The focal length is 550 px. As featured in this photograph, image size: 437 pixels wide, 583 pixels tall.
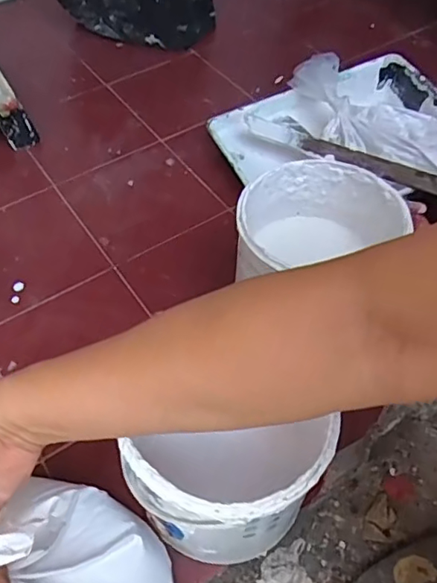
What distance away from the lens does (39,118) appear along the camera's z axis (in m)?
1.026

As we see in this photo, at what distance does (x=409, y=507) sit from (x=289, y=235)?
1.151ft

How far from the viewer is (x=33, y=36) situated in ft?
4.141

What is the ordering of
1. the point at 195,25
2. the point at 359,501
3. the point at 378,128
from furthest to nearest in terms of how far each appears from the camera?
1. the point at 195,25
2. the point at 378,128
3. the point at 359,501

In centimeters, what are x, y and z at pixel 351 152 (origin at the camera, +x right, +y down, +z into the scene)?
(18.8, -20.1, 81.0)

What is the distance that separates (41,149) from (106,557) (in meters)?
0.731

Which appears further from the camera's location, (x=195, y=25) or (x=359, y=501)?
(x=195, y=25)

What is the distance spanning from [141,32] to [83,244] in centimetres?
58.9

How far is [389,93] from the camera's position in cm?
97.7

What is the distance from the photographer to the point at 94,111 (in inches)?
40.57

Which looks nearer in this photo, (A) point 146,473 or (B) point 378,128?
(A) point 146,473

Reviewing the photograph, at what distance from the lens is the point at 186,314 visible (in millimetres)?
314

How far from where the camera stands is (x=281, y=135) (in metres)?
0.865

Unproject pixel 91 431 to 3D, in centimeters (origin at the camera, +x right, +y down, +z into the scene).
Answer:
(-8.5, 9.2, 36.3)

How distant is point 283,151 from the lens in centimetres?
86.7

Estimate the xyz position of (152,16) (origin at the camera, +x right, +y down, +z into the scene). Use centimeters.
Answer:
(-13.7, -56.4, 112.9)

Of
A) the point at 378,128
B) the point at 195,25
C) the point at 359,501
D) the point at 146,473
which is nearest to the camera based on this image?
the point at 146,473

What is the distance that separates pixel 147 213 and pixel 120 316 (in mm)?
196

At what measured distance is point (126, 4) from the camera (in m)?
1.128

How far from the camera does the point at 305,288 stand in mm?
288

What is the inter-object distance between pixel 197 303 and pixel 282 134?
0.613m

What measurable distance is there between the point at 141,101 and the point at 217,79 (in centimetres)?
15.5
